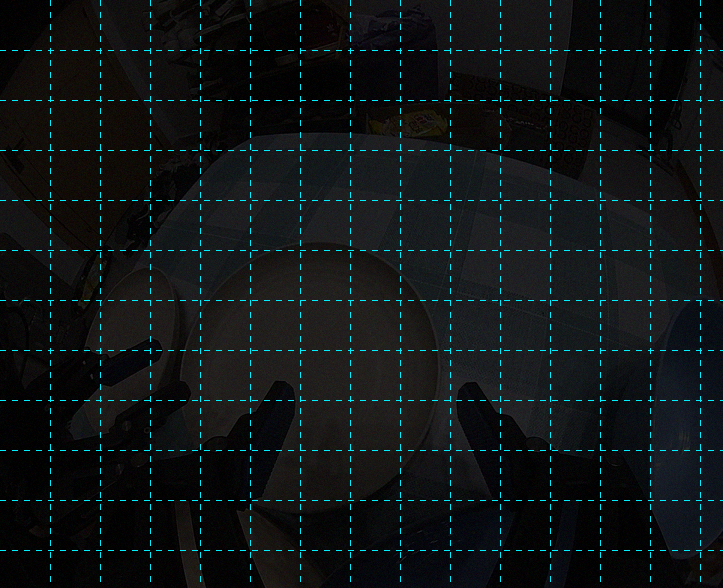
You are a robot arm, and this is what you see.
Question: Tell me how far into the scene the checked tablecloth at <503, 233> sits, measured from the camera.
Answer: Estimated at 247 millimeters.

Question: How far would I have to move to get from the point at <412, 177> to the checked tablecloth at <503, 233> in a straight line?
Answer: Straight line: 120 millimeters.

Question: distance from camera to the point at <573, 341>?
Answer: The camera is 189 millimeters from the point at <573, 341>.

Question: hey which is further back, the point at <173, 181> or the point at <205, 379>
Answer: The point at <173, 181> lies farther out.

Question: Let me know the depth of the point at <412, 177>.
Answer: 303 millimeters or so.

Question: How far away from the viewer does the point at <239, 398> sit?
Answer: Depth: 218 millimeters.

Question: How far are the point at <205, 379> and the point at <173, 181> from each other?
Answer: It's about 1564 millimeters.

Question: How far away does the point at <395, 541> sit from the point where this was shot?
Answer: 84 millimeters, roughly.

